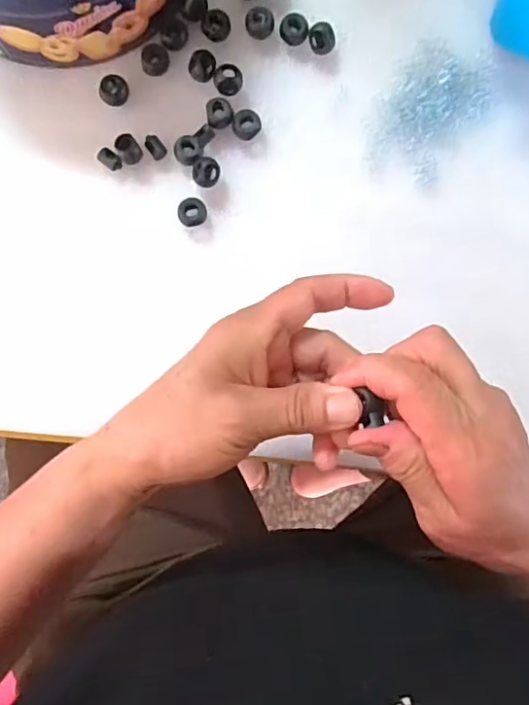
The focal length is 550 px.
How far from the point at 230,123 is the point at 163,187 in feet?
0.19

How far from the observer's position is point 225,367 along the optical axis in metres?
0.24

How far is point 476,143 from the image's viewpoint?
35.5cm

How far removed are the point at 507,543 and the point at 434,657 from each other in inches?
10.31

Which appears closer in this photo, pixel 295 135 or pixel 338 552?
pixel 295 135

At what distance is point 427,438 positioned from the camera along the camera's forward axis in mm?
226

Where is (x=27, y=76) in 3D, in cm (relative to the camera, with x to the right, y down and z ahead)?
(-13.7, -15.9, 31.8)

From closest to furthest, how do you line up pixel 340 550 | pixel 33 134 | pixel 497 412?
pixel 497 412 < pixel 33 134 < pixel 340 550

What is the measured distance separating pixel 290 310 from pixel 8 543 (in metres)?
0.17

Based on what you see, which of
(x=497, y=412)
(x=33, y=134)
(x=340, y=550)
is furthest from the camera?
(x=340, y=550)

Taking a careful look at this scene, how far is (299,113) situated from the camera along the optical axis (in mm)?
353

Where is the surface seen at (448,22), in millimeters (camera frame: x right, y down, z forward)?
(119, -212, 355)

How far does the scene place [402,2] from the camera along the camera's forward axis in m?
0.35

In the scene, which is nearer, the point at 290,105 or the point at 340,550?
the point at 290,105

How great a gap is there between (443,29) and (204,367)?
0.922 feet

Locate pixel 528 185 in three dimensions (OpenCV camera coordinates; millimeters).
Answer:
(170, -108, 356)

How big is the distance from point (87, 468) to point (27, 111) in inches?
8.63

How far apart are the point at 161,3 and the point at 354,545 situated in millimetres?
425

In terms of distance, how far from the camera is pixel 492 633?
0.44 m

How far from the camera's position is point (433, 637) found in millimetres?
449

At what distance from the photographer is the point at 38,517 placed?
9.88 inches

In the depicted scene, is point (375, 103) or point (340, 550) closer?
point (375, 103)

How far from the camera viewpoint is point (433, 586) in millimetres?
461
